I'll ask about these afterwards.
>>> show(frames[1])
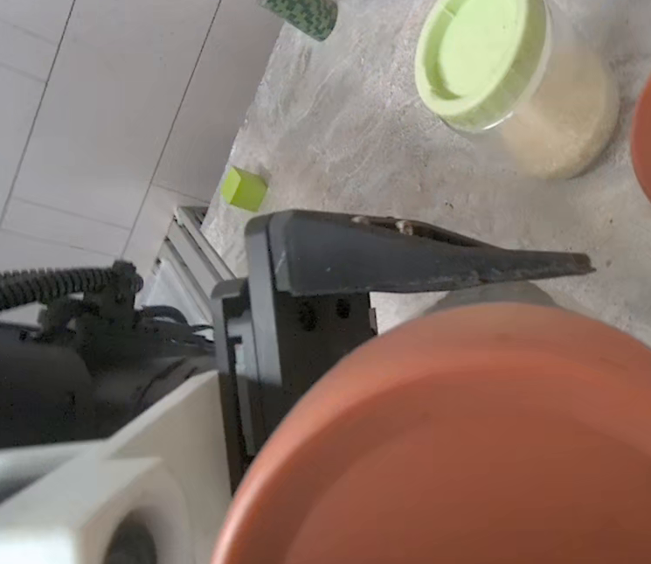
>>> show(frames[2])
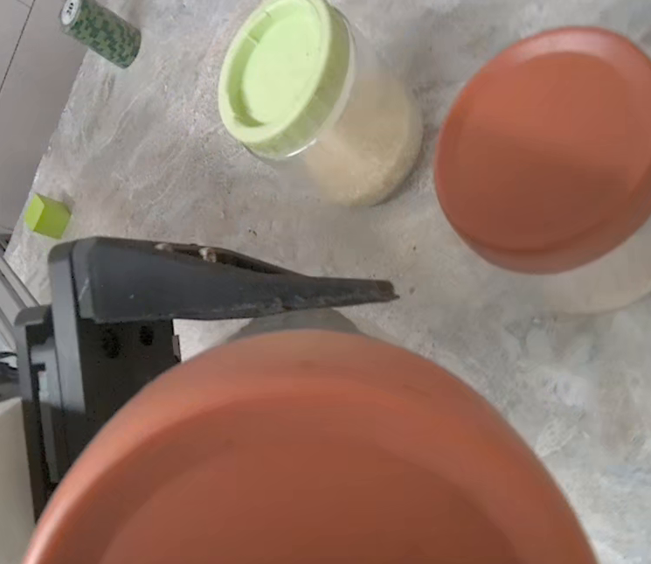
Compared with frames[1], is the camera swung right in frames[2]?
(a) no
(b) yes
(b) yes
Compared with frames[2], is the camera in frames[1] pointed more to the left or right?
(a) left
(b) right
(a) left
